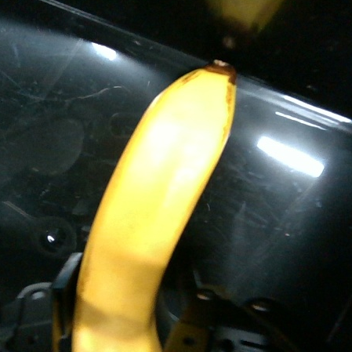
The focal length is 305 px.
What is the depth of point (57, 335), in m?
0.095
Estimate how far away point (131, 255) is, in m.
0.114
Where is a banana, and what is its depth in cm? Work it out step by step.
Location: (162, 188)
Edge pixels: (104, 193), (188, 219)
Apparent size = sqrt((188 - 104)^2 + (219 - 193)^2) = 88 px
Physical size: about 3.4 cm
Depth = focal length * physical size / apparent size = 305 * 3.4 / 88 = 11.8 cm
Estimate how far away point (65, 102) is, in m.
0.144
